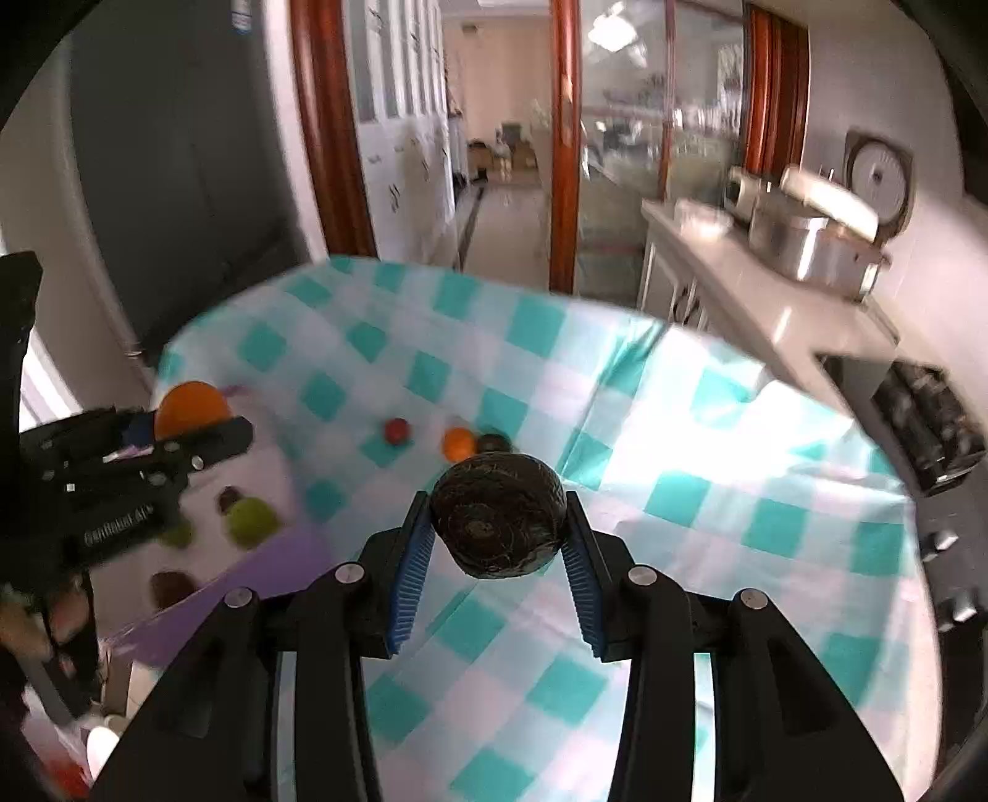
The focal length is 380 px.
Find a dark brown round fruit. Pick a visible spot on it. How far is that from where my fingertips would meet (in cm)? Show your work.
Where the fingertips would meet: at (500, 515), depth ~ 12.9 cm
Dark brown round fruit: at (499, 514), depth ~ 10.7 cm
Forward = object depth - fingertip depth = 10.7 - 12.9 = -2.2 cm
Right of the fingertips ~ 0.0 cm
Down from the fingertips ~ -0.7 cm
Total distance = sqrt(forward**2 + right**2 + down**2) = sqrt((-2.2)**2 + 0.0**2 + (-0.7)**2) = 2.3 cm
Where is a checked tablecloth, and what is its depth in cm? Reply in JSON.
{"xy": [711, 494], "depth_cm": 33.3}
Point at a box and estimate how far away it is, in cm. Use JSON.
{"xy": [272, 556], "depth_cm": 25.6}
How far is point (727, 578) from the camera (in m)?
0.26
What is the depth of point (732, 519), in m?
0.30
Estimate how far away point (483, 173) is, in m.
4.46
